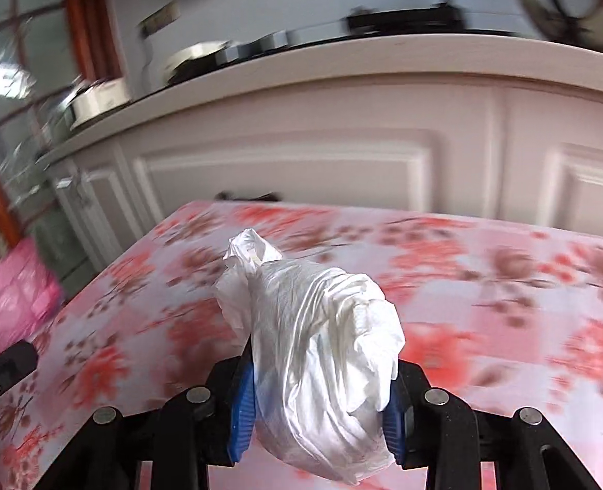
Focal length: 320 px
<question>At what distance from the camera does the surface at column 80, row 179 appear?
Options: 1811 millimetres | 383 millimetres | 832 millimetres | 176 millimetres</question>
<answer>832 millimetres</answer>
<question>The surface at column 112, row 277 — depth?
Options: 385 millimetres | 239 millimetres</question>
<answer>385 millimetres</answer>
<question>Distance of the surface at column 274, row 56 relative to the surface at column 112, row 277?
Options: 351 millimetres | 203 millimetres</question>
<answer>351 millimetres</answer>
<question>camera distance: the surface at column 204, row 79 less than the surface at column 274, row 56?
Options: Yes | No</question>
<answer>No</answer>
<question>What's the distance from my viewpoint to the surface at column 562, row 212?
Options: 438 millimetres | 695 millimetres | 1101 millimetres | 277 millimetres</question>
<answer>277 millimetres</answer>
